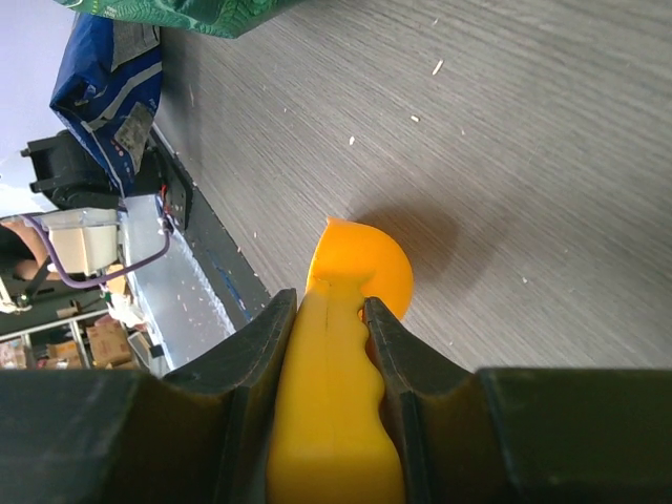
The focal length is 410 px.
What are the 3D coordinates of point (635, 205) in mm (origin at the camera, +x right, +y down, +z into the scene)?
(104, -16, 142)

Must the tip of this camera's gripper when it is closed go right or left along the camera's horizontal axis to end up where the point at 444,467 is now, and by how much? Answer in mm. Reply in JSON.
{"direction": "right", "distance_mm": 17}

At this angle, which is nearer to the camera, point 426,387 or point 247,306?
point 426,387

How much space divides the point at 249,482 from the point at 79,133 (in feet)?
1.364

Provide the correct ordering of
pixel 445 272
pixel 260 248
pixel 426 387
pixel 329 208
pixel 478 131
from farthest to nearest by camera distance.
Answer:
pixel 260 248 > pixel 329 208 > pixel 445 272 > pixel 478 131 > pixel 426 387

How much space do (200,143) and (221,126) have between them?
68 mm

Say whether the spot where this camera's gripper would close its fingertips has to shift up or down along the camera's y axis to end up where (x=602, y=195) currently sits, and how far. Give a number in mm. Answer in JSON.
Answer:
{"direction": "up", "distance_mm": 38}

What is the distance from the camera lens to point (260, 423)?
0.082 m

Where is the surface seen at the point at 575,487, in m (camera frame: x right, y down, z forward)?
(0.017, 0.017, 0.029)

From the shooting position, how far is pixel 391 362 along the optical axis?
8.5cm

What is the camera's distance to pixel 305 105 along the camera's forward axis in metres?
0.286

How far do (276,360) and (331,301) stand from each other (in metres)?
0.047

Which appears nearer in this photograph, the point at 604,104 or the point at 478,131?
the point at 604,104

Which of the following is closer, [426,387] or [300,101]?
[426,387]

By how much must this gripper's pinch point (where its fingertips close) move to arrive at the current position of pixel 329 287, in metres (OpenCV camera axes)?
(0.000, -0.004, 0.007)

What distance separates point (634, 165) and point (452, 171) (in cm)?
7.7

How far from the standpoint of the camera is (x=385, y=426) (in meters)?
0.081

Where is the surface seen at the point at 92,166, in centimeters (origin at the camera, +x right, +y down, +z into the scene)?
(-29.3, -10.2, 48.8)

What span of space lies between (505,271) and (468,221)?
0.029 metres

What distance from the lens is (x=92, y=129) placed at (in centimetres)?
39.7

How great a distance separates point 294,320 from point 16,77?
2.676 ft

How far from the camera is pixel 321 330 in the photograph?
11.5 centimetres

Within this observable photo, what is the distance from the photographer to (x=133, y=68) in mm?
452

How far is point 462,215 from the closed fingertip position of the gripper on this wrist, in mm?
90

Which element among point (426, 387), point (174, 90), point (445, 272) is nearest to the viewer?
point (426, 387)

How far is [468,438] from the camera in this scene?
4.4 cm

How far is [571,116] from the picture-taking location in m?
0.152
